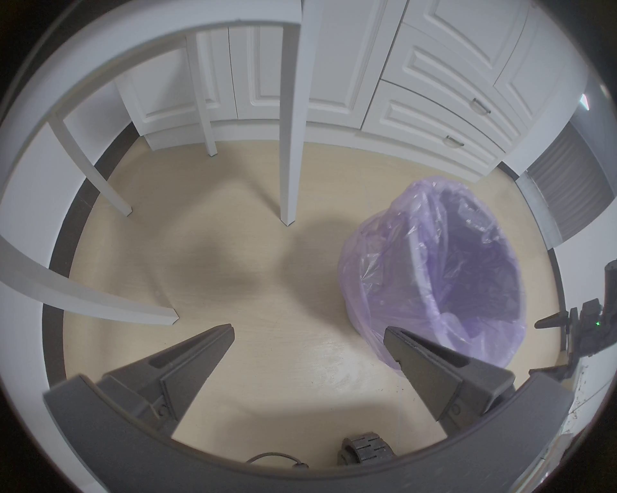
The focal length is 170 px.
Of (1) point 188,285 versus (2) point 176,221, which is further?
(2) point 176,221

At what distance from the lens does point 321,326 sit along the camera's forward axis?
30.6 cm

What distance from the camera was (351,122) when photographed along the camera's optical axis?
45.4 centimetres

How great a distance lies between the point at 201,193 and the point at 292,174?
1.011 feet

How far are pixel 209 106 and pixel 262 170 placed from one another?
274 millimetres

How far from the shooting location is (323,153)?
0.525 metres

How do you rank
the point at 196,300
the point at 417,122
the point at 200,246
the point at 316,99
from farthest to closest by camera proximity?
the point at 417,122
the point at 316,99
the point at 200,246
the point at 196,300

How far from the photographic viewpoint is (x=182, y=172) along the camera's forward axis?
1.383 ft

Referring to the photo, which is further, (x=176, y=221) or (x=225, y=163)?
(x=225, y=163)

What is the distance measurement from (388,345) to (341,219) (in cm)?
36.1

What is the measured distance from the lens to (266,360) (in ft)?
0.874

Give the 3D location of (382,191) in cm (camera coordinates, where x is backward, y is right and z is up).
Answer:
(-48.5, 23.5, 17.6)

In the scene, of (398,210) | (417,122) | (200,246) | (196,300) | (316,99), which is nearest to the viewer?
(398,210)

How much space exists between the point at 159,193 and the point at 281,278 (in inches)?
17.88

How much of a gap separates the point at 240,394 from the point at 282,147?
1.390ft

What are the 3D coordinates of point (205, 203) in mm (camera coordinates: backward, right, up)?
(-384, -268, 112)

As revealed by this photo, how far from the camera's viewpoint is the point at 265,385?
0.246 m

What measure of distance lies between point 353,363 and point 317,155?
0.591m

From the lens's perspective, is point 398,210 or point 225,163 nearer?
point 398,210

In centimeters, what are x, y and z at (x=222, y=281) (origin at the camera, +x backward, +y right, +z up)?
(-31.5, -17.6, -7.0)

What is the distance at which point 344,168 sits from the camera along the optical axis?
1.655 feet

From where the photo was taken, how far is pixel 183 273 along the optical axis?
1.008 ft

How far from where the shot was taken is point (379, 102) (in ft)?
1.252
